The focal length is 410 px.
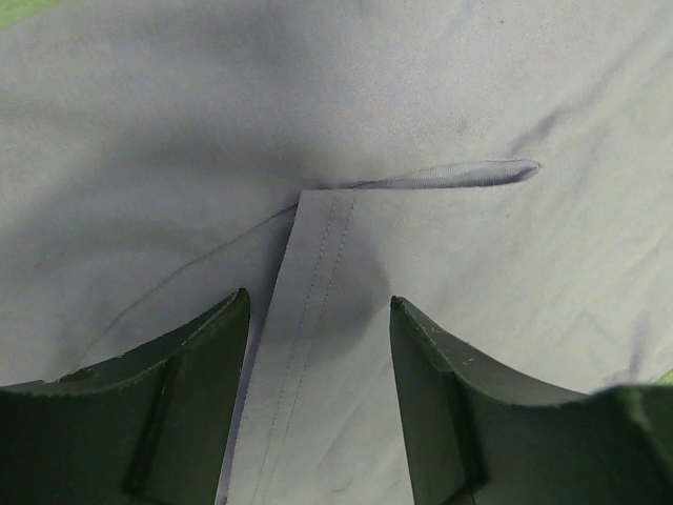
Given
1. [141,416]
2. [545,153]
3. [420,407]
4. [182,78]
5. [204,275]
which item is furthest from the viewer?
[545,153]

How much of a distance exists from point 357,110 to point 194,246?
0.075m

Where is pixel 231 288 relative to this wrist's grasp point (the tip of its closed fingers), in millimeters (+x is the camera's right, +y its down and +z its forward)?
(-32, -5, 4)

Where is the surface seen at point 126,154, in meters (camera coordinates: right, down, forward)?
(-0.064, -0.031, 0.126)

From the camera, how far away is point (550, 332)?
22.6cm

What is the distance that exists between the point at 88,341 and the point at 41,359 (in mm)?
16

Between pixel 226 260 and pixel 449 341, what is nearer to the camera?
pixel 449 341

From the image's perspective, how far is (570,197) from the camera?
7.78 inches

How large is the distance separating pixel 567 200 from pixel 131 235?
0.191 meters

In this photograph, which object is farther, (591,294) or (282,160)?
(591,294)

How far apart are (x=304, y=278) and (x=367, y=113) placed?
0.065 meters

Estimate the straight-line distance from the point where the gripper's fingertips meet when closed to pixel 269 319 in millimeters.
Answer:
23

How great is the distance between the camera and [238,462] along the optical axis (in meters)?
0.181

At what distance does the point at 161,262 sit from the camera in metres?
0.141

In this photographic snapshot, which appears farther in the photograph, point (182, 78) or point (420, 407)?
point (182, 78)

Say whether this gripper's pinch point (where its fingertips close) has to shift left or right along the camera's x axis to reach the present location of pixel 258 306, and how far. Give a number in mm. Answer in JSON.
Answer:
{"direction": "left", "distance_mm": 23}

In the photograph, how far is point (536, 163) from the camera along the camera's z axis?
0.183 m

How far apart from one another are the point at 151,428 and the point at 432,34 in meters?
0.150

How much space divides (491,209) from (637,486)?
15.9 centimetres

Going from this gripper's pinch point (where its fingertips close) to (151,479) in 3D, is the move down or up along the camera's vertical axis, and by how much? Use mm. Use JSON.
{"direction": "down", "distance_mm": 23}

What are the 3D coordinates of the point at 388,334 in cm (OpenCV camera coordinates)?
(2.4, 3.6, 18.6)

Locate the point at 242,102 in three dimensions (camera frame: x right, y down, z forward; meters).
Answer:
(-0.030, -0.049, 0.133)

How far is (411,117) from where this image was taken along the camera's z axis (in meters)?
0.155

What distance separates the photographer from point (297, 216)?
150 millimetres

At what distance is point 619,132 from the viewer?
0.638ft

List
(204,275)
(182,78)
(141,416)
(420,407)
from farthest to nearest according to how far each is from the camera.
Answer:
1. (204,275)
2. (182,78)
3. (420,407)
4. (141,416)

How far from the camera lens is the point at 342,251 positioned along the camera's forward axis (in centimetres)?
16.1
